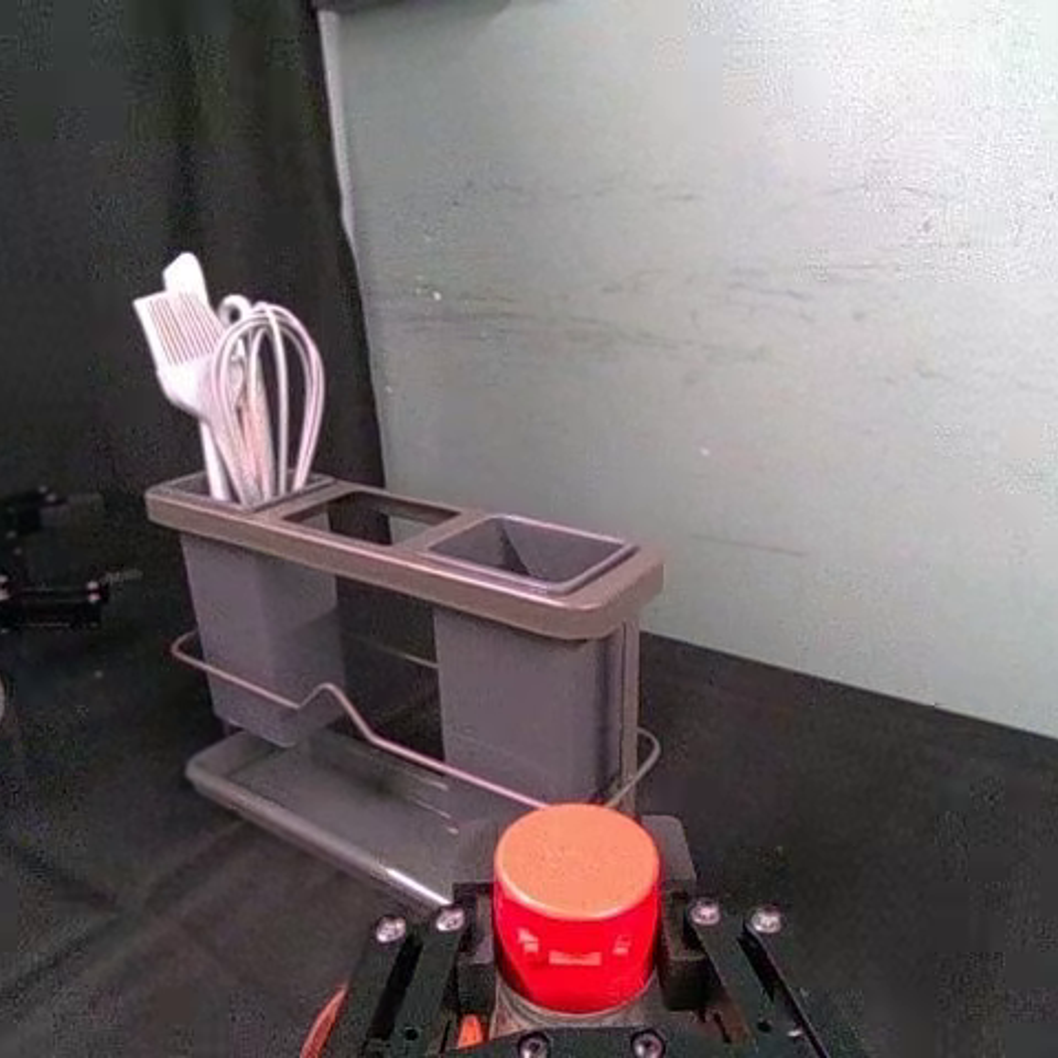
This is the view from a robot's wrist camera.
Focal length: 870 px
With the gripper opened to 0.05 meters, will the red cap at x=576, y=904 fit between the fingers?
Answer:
yes
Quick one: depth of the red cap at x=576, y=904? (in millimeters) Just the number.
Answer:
123
